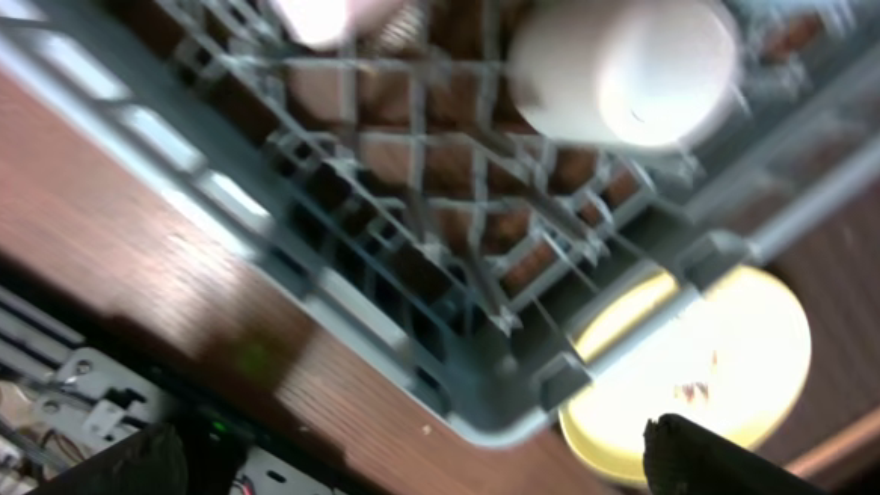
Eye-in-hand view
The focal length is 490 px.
[INFO] gripper lateral delta to the large yellow plate seen at <716, 370>: 9.1 in to the right.
[INFO] range to the large yellow plate seen at <716, 370>: 14.3 in.
